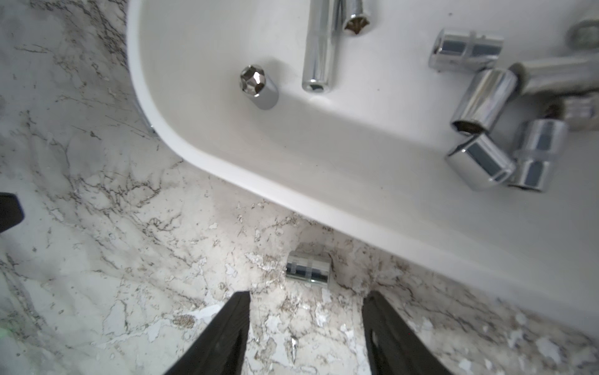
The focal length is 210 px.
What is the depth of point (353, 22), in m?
0.11
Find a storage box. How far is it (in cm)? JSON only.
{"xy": [226, 177], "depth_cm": 6.9}
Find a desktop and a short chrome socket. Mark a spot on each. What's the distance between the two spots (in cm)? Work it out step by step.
Desktop: at (97, 259), depth ≈ 16.5 cm
Short chrome socket: at (307, 268), depth ≈ 11.6 cm
Difference across the image ≈ 16.4 cm
Depth difference = 16.5 - 11.6 = 4.9 cm
Distance = sqrt(difference across the image^2 + depth difference^2) = sqrt(16.4^2 + 4.9^2) = 17.1 cm
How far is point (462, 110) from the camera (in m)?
0.10
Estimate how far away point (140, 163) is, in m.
0.15
